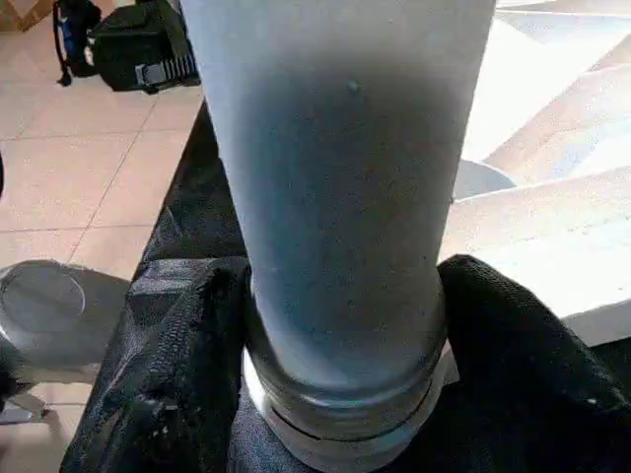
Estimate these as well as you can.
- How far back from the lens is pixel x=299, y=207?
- ~6.5 cm
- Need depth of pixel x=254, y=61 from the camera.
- ~5.4 cm
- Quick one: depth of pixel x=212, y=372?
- ~7.4 cm
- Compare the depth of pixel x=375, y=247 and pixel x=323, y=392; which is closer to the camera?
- pixel x=375, y=247
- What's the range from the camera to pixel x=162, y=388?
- ~6.3 cm
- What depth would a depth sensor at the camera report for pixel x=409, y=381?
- ~9.4 cm
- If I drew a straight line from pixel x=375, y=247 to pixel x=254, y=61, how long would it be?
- ~3.6 cm
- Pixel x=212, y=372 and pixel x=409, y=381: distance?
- ~4.8 cm
